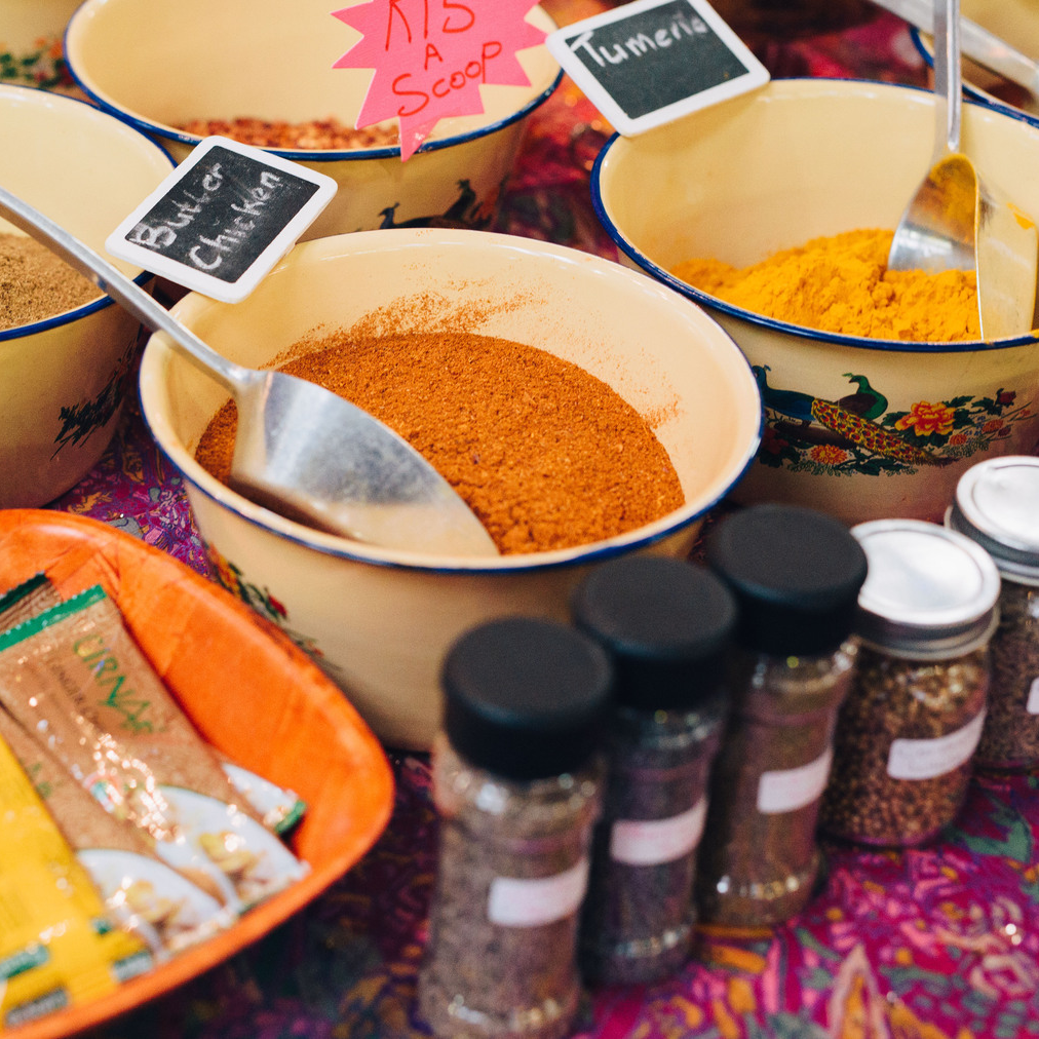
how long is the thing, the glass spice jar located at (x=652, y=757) 4.5 inches
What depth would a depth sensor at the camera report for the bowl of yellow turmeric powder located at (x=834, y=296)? 31.1 inches
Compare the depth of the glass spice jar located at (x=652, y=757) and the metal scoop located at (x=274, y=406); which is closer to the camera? the glass spice jar
